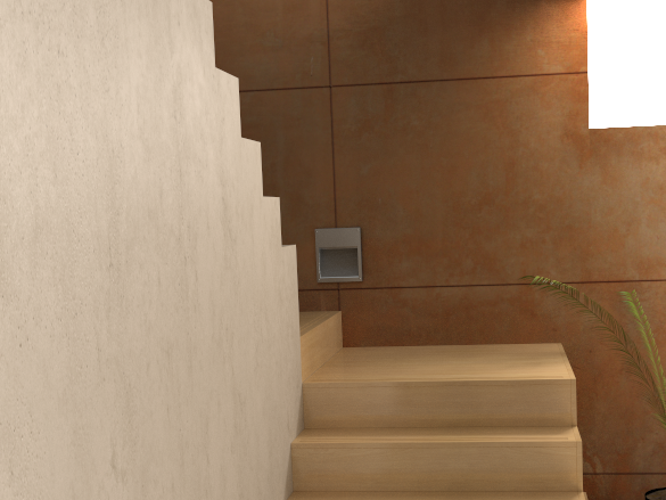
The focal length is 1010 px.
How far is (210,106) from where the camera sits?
2.83 metres

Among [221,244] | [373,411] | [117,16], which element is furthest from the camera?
[373,411]

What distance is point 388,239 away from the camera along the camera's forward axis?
4851 mm

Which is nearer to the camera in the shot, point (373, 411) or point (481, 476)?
point (481, 476)

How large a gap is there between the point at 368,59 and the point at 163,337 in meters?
2.75

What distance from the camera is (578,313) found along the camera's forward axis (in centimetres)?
471

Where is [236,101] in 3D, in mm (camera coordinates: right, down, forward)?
(-293, -449, 3112)

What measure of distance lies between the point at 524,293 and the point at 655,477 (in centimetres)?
107

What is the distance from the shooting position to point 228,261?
296 cm

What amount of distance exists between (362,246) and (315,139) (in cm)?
56

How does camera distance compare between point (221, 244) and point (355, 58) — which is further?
point (355, 58)

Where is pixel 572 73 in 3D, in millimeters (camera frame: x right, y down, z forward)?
(1106, -815, 4673)

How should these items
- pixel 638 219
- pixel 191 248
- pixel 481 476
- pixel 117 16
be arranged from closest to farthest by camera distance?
pixel 117 16 → pixel 191 248 → pixel 481 476 → pixel 638 219

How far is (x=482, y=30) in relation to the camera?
474 cm

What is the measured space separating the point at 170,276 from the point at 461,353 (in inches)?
92.1

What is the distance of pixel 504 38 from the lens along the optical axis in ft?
15.5

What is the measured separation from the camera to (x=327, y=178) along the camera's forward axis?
16.0 ft

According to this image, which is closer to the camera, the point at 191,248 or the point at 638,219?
the point at 191,248

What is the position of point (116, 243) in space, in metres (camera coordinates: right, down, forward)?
(-0.45, -0.01, 2.12)

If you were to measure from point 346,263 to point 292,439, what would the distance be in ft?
4.50

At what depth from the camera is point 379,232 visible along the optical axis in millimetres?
4857

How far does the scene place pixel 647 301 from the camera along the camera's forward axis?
4659 mm

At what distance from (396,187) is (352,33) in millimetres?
755
